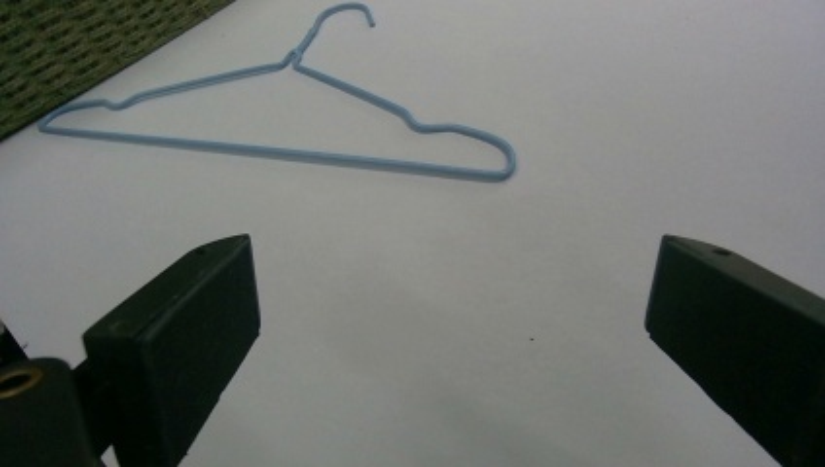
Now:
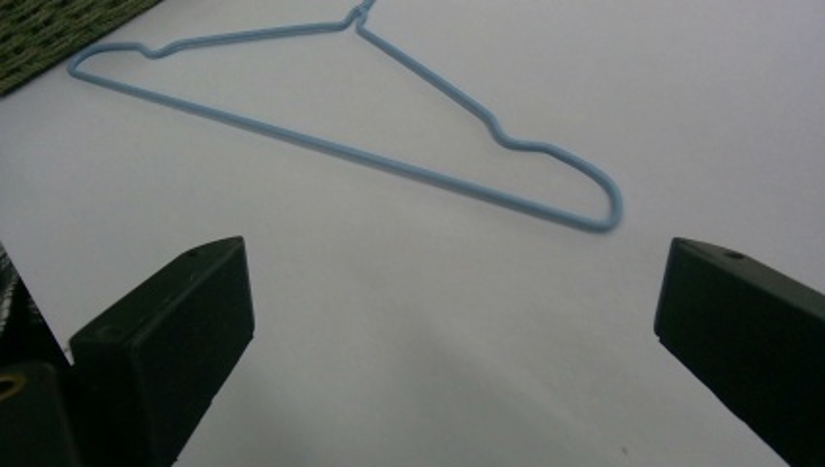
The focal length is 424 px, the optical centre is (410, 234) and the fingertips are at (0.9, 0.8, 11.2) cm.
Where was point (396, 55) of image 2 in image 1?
[327, 80]
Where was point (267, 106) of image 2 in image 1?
[217, 130]
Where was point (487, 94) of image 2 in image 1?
[402, 97]
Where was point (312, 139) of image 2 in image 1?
[255, 148]
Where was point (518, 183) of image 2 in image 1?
[430, 156]
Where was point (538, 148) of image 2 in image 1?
[445, 129]
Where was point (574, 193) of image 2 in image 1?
[477, 156]
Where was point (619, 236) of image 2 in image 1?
[515, 181]
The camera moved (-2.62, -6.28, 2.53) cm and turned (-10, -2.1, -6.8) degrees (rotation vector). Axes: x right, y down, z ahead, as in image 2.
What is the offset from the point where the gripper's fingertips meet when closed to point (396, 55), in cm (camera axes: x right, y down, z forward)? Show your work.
Same point in image 1: (327, 80)
Lens distortion: small
Without the rotation = (327, 80) rotated by (10, 2.1, 6.8) degrees = (361, -18)
Shift in y = -18 − 55 = -73 px
Pixels from centre = -18 − 234 = -252 px
Depth = (focal length × move down − pixels from centre × move ahead) ÷ shift = (424 × (-6.28) − (-252) × 2.53) ÷ (-73) = (-2662.72 − (-637.56)) ÷ (-73) = -2025.16 ÷ (-73) = 27.7 cm
Right of the camera = (x − centre x) × depth ÷ focal length = (396 − 410) × 27.7 ÷ 424 = -0.9 cm
Down from the camera = (y − centre y) × depth ÷ focal length = (55 − 234) × 27.7 ÷ 424 = -11.7 cm
From the fingertips = (right, down, depth) − fingertips = (-0.9, -11.7, 27.7) − (0.9, 0.8, 11.2) = (-1.8, -12.5, 16.5) cm
Between the fingers? no
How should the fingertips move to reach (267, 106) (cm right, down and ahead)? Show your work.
Same point in image 1: (217, 130)
Lens distortion: small
Without the rotation = (217, 130) rotated by (10, 2.1, 6.8) degrees = (242, 27)
Shift in y = 27 − 106 = -79 px
Pixels from centre = 27 − 234 = -207 px
Depth = (focal length × move down − pixels from centre × move ahead) ÷ shift = (424 × (-6.28) − (-207) × 2.53) ÷ (-79) = (-2662.72 − (-523.71)) ÷ (-79) = -2139.01 ÷ (-79) = 27.1 cm
Right of the camera = (x − centre x) × depth ÷ focal length = (267 − 410) × 27.1 ÷ 424 = -9.1 cm
Down from the camera = (y − centre y) × depth ÷ focal length = (106 − 234) × 27.1 ÷ 424 = -8.2 cm
From the fingertips = (right, down, depth) − fingertips = (-9.1, -8.2, 27.1) − (0.9, 0.8, 11.2) = (-10.0, -9.0, 15.9) cm
Between the fingers? no
